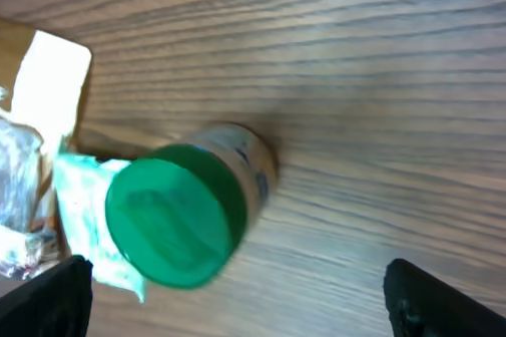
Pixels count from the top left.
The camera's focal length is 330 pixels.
- From the camera's own point of view, is the packet at <7, 71> toward its right or left?
- left
- Which way in the image would the smooth green plastic lid need to slide to cover the packet at <7, 71>, right or left?
- left
- If a level laser beam moves upward across the image from its bottom, which of the smooth green plastic lid or the packet at <7, 71> does it cross first?
- the smooth green plastic lid
- If the packet at <7, 71> and the smooth green plastic lid were towed in a line straight toward the camera, would the packet at <7, 71> be in front?
- no
- With view-space z negative in front of the camera, would the packet at <7, 71> or the smooth green plastic lid have a z of smaller magnitude? Answer the smooth green plastic lid or the packet at <7, 71>.
- the smooth green plastic lid
